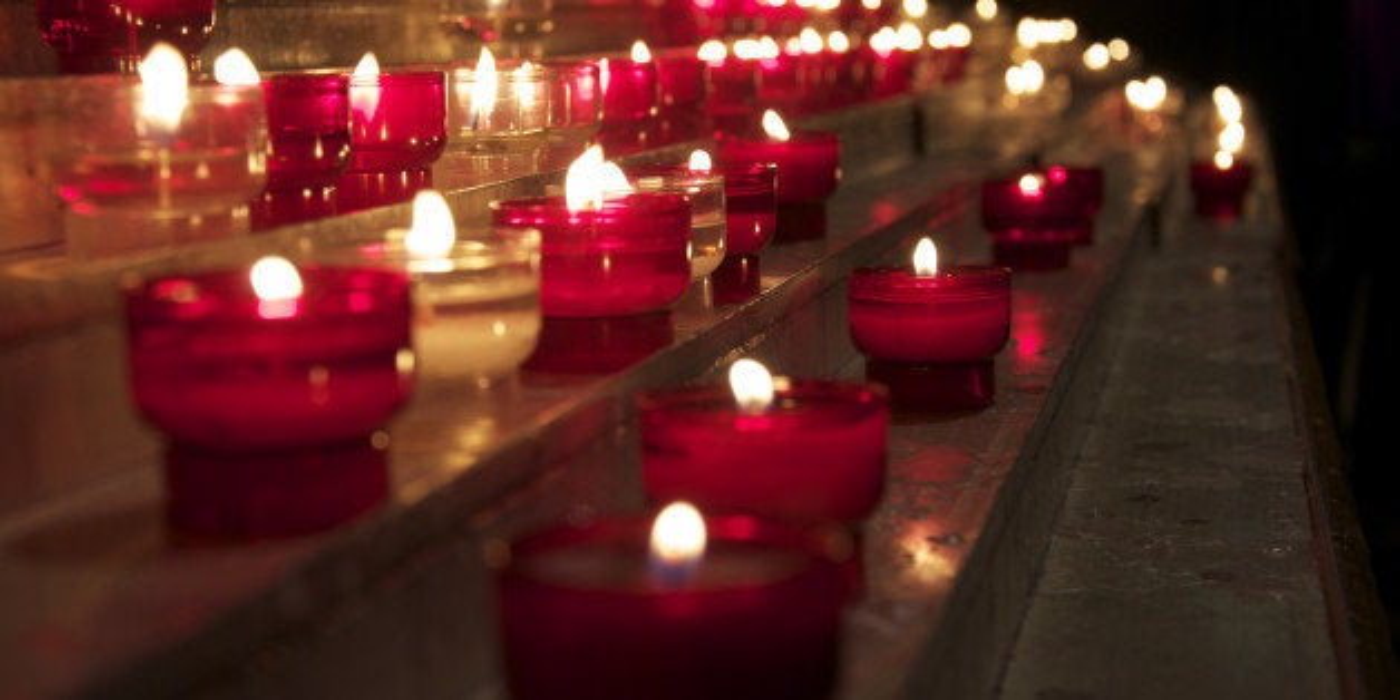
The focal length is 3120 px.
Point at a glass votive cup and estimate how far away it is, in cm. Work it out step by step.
Location: (268, 357)
Edges: (128, 362), (411, 351)
Size in pixels = √((411 − 128)² + (362 − 351)²) = 283 px
Real size ≈ 6.3 cm
Distance from the camera = focal length × real size / size in pixels = 3120 × 6.3 / 283 = 69.5 cm
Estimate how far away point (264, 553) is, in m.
0.663
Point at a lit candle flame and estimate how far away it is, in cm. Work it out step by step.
Location: (163, 88)
Edges: (163, 43), (163, 132)
Size in pixels = 132 − 43 = 89 px
Real size ≈ 2.3 cm
Distance from the camera = focal length × real size / size in pixels = 3120 × 2.3 / 89 = 80.6 cm
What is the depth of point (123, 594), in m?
0.641
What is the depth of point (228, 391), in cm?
69.4
